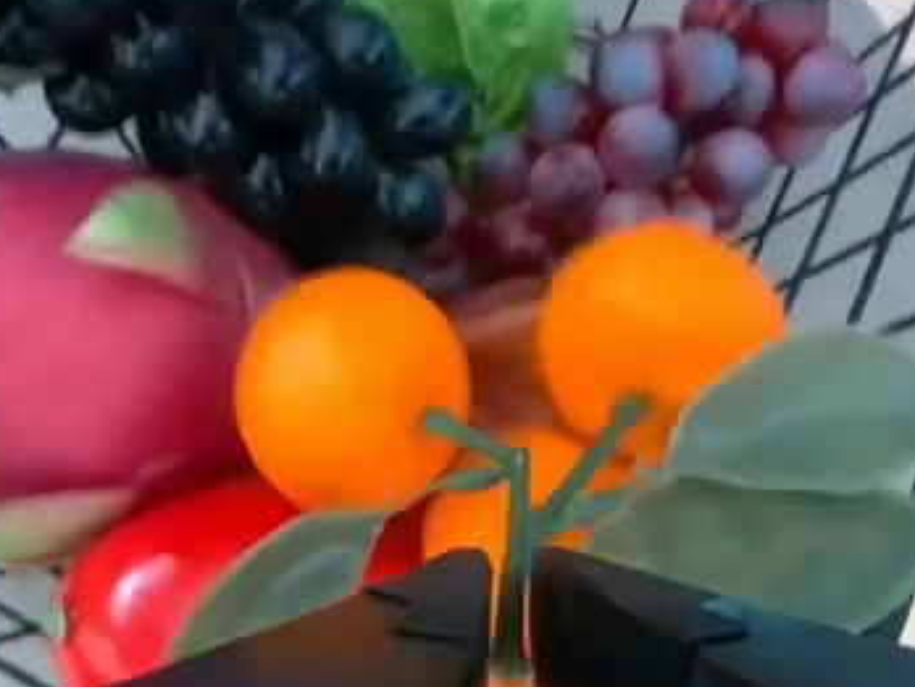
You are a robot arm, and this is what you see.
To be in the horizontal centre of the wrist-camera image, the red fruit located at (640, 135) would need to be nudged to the left.
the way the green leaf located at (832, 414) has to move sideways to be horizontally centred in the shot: left.
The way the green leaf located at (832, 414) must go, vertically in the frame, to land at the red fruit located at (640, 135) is up.
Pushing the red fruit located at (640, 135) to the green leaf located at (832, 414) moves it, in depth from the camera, closer
